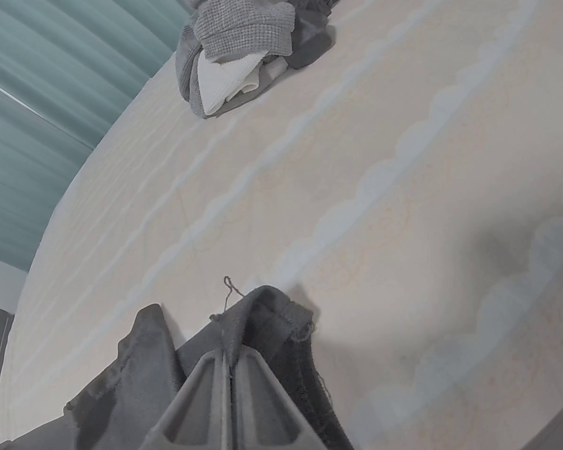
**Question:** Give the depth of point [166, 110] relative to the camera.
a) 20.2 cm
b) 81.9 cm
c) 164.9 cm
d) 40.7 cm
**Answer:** d)

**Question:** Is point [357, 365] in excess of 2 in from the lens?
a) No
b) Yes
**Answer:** b)

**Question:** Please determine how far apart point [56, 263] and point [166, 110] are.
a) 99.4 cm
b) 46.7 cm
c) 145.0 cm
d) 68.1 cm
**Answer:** b)

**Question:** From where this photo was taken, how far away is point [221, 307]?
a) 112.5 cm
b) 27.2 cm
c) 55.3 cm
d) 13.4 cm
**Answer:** d)

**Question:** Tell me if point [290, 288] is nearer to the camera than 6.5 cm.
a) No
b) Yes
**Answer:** a)

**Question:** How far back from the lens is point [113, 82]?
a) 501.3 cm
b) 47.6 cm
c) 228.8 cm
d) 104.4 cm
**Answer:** d)

